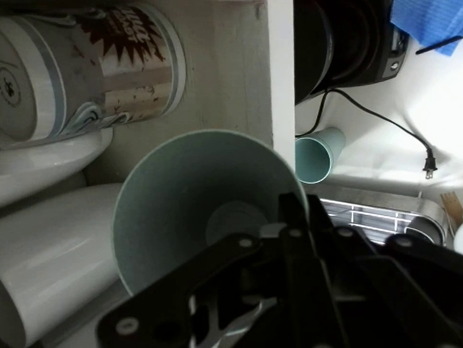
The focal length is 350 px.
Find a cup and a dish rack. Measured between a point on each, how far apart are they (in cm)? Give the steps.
Cup: pixel (33, 260), depth ≈ 24.8 cm
Dish rack: pixel (389, 214), depth ≈ 65.6 cm
Offset in the image plane ≈ 42.6 cm
Depth offset = 65.6 - 24.8 = 40.8 cm
Distance = √(offset in the image plane² + depth offset²) = √(42.6² + 40.8²) = 59.0 cm
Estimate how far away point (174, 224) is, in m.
0.207
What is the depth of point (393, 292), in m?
0.090
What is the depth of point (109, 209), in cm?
31.0
